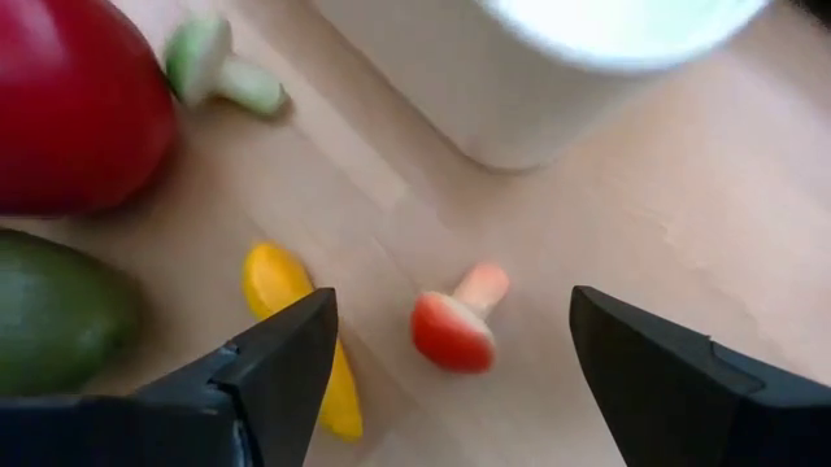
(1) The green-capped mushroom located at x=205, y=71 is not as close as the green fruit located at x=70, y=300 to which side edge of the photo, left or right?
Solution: left
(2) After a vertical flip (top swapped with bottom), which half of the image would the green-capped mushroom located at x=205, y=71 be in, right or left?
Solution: left
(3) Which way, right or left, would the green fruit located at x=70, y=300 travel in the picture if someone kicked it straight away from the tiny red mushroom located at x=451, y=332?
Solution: left
